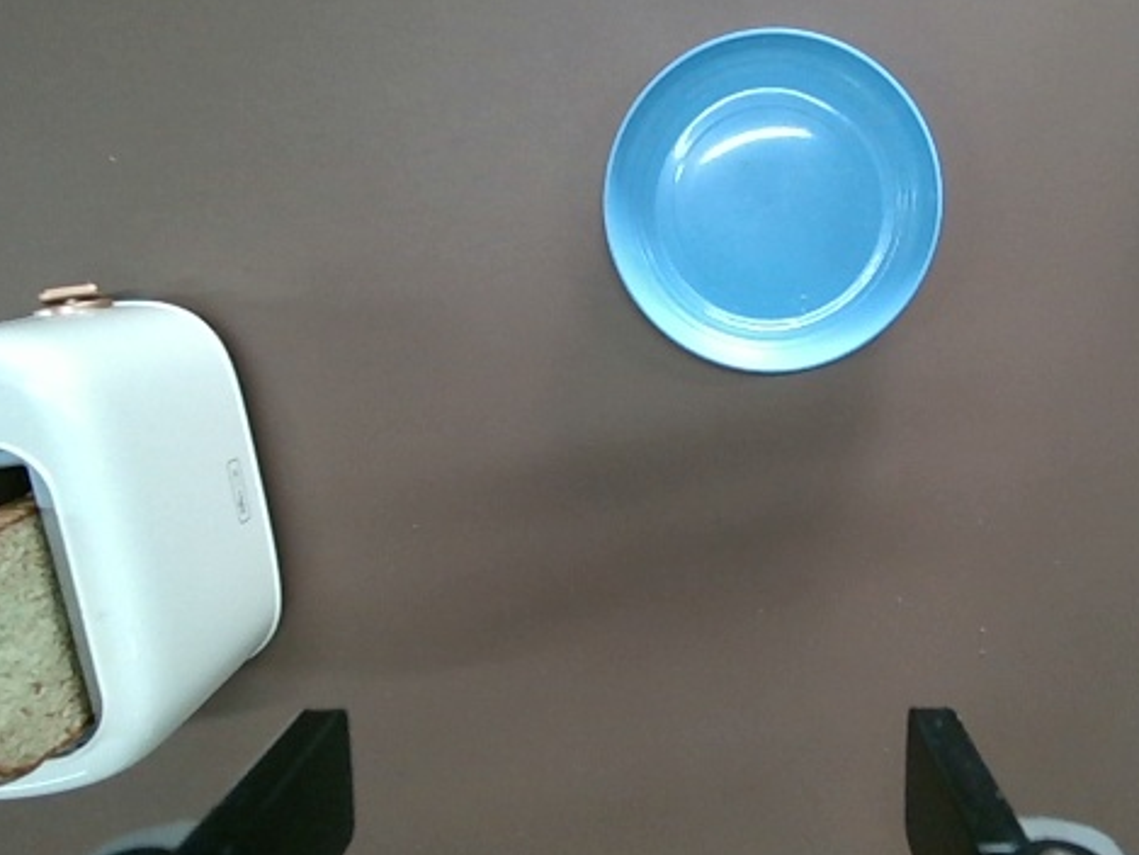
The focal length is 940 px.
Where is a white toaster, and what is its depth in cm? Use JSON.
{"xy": [98, 401], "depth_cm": 43.8}
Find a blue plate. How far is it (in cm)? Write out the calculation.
Location: (773, 188)
Opposite edges: (653, 320), (893, 80)
Span in the image = sqrt((893 - 653)**2 + (320 - 80)**2) = 339 px
Real span ~ 19.9 cm
Depth = focal length * real span / span in the image = 940 * 19.9 / 339 = 55.2 cm
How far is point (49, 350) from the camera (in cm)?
42.9
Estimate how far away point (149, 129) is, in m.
0.556
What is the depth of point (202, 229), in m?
0.567
